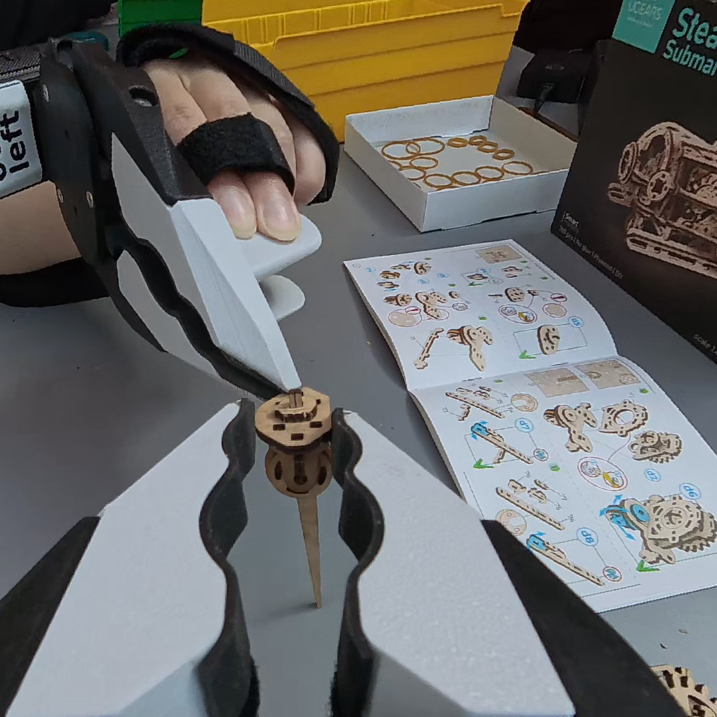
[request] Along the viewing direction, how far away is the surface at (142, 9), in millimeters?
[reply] 727
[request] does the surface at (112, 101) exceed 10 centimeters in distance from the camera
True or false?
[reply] true
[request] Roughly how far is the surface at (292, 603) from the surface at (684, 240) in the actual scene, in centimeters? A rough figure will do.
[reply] 33
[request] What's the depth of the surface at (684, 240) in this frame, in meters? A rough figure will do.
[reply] 0.38
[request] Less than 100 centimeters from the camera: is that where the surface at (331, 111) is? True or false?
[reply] true
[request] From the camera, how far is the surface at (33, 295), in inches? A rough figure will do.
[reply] 15
